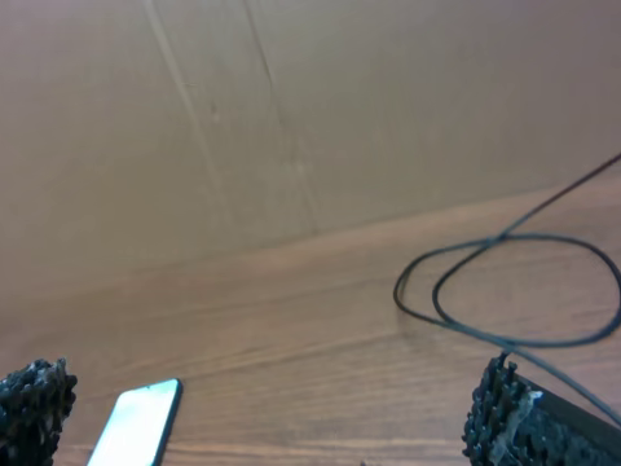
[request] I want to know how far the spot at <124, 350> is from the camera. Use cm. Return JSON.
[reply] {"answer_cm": 53.8}
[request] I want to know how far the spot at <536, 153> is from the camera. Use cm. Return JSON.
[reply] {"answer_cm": 57.0}
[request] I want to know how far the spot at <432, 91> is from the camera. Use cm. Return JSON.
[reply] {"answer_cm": 55.8}
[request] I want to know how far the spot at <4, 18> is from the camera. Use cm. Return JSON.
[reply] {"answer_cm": 60.9}
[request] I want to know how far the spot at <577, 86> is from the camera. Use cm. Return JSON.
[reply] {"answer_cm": 52.9}
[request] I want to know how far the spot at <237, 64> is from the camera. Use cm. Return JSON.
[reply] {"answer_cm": 58.3}
